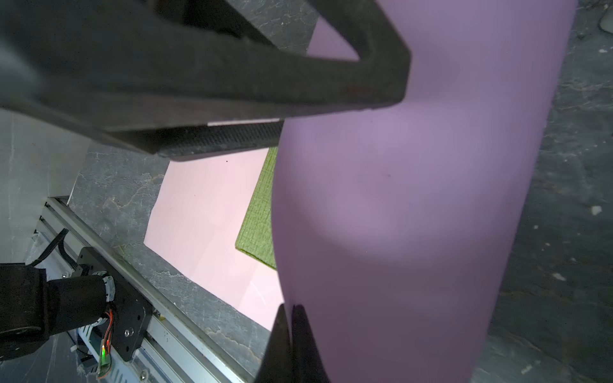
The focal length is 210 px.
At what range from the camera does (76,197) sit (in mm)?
425

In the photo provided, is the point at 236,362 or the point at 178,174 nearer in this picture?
the point at 236,362

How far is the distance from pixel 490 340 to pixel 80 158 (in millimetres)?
730

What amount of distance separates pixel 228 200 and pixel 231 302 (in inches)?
4.33

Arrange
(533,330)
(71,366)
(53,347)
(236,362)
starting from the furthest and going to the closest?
(53,347) > (71,366) > (236,362) > (533,330)

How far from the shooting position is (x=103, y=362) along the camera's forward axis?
0.292m

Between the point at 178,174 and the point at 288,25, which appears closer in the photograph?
the point at 288,25

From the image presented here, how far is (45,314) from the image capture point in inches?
10.03

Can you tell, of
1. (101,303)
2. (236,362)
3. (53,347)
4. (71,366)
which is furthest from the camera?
(53,347)

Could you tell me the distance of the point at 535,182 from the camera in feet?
0.513

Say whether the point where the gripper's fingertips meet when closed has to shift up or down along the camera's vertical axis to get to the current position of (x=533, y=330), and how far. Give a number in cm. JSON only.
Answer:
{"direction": "down", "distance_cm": 3.6}

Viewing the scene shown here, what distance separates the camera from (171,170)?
32.1 cm

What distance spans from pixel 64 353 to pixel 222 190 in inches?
15.00

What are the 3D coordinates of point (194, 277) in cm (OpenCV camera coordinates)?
(-12.3, 10.0, 26.7)

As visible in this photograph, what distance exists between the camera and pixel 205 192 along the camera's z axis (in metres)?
0.286

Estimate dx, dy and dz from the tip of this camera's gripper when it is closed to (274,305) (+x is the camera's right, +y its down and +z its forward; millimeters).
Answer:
(-19, 58, 125)

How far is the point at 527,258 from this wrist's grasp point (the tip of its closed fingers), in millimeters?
175

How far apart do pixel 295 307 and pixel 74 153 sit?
0.640 metres

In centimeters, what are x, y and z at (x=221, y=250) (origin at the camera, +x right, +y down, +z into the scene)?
(-8.8, 6.6, 25.8)

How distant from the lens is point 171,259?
0.948ft

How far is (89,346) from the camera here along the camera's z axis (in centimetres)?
31.1

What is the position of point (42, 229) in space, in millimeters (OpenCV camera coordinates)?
(-535, 75, 457)

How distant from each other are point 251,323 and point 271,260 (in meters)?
0.123

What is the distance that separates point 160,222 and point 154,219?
0.015 metres

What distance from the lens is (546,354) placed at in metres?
0.140

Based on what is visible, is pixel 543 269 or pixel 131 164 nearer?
pixel 543 269

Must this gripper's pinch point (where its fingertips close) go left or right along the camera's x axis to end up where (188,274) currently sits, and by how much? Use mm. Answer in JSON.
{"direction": "left", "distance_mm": 131}
